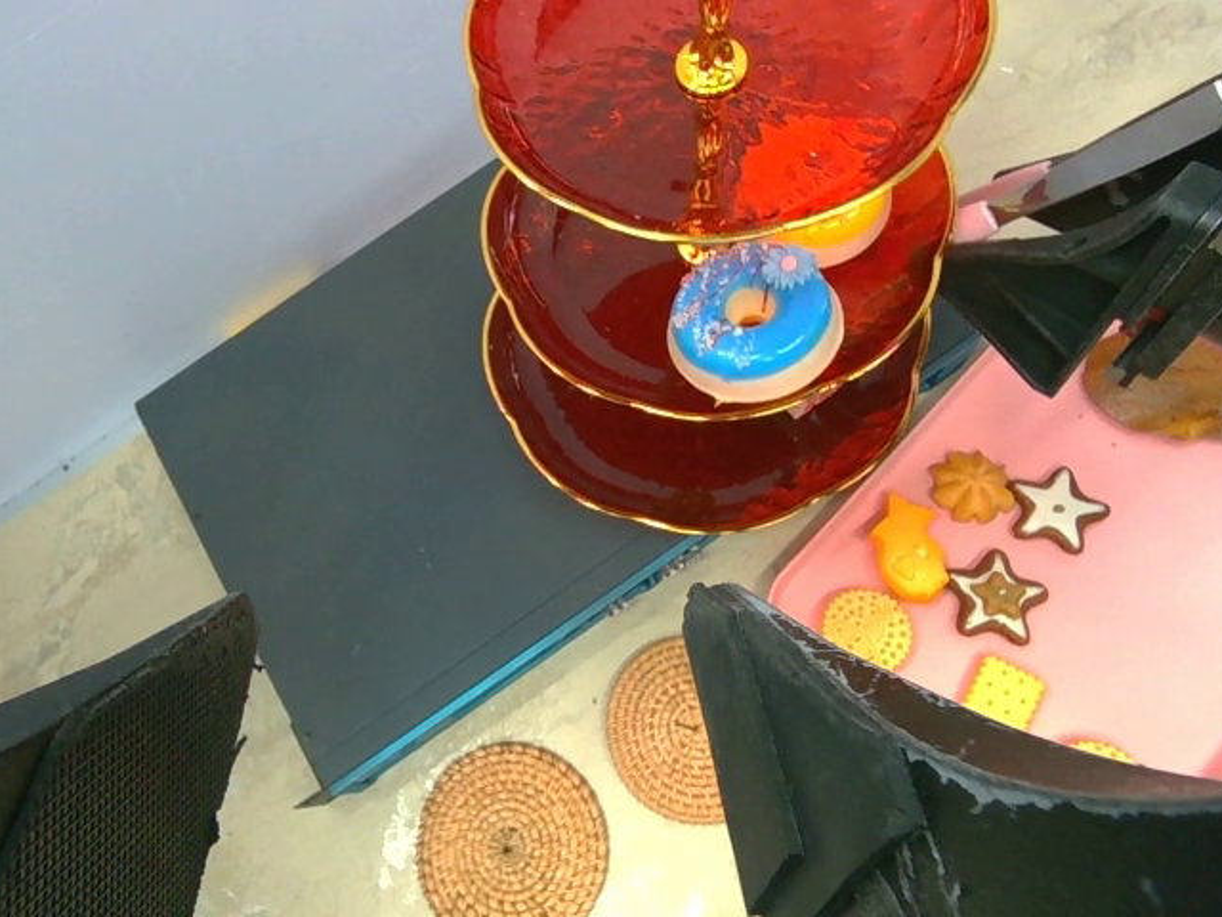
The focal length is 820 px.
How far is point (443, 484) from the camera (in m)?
0.483
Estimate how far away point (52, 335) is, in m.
0.528
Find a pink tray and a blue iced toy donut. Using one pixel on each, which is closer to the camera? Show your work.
Pink tray: pixel (1175, 650), depth ≈ 42.3 cm
Blue iced toy donut: pixel (755, 329), depth ≈ 32.1 cm
Depths: 32.1 < 42.3
Answer: blue iced toy donut
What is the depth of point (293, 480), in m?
0.502
